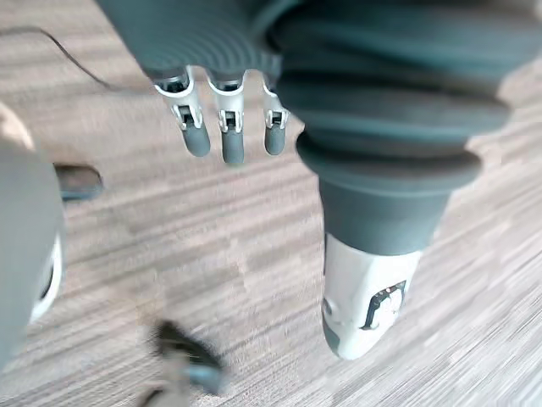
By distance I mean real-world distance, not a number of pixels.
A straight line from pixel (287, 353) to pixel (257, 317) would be 0.134 meters long.
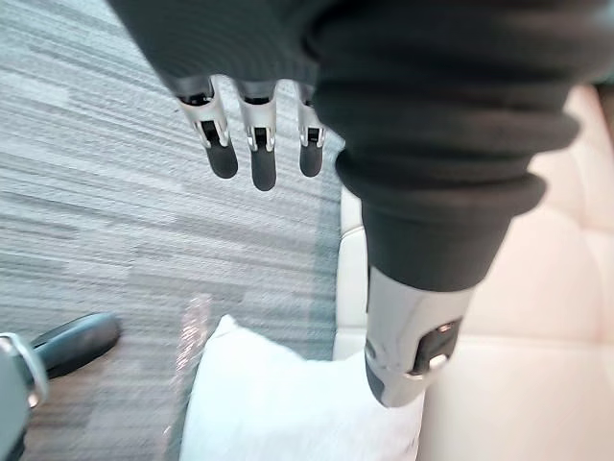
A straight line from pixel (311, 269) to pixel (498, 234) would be 0.577 meters long.
